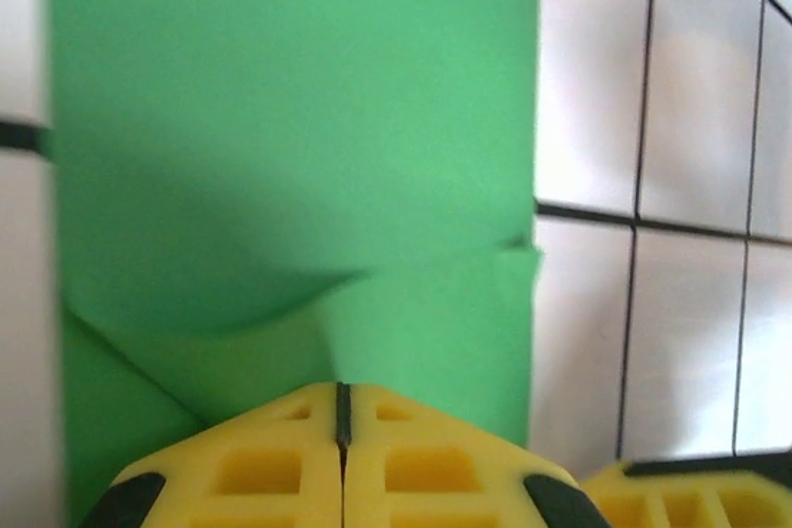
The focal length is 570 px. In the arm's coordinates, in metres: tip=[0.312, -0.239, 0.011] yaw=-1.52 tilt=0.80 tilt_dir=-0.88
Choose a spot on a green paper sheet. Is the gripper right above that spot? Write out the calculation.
Green paper sheet: pixel (291, 43)
Going straight down, the gripper lands at: (330, 405)
Offset right in the picture: about -0.008 m
Offset up in the picture: about 0.060 m
Picture right, in the arm's axes = (cos(yaw), sin(yaw)) = (cos(-1.52), sin(-1.52)) = (0.051, -0.999)
Picture up, in the arm's axes = (-sin(yaw), cos(yaw)) = (0.999, 0.051)
Move = offset right * picture right + offset up * picture up = -0.008 * (0.051, -0.999) + 0.060 * (0.999, 0.051) = (0.060, 0.011) m
Goal = tip + move = (0.312, -0.239) + (0.060, 0.011) = (0.372, -0.228) m
Length of the move = sqrt(0.060^2 + 0.011^2) = 0.061 m
Lined up (within 0.02 m)? 0.061 >= 0.02, so no
